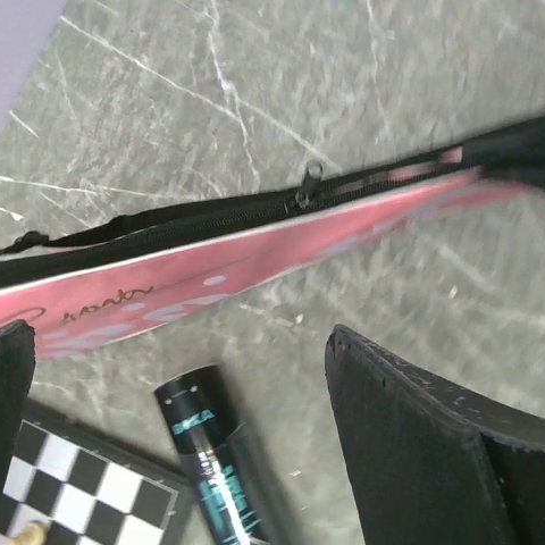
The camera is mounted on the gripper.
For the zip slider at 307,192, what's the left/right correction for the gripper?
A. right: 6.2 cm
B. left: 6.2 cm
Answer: A. right: 6.2 cm
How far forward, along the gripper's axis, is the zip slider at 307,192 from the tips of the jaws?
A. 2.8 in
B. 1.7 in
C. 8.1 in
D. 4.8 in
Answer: D. 4.8 in
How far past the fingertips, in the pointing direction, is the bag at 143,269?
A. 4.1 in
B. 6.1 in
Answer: A. 4.1 in
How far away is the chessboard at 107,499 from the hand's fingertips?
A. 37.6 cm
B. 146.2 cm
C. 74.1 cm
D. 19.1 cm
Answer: A. 37.6 cm
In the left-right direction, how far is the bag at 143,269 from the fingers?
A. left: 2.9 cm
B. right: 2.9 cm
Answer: A. left: 2.9 cm
